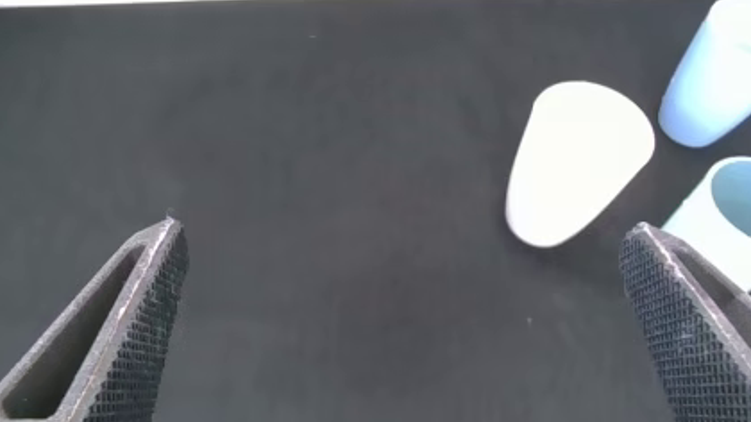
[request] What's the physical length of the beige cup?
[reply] 11.2 centimeters
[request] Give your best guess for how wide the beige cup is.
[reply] 7.6 centimeters
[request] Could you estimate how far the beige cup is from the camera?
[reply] 36.6 centimeters
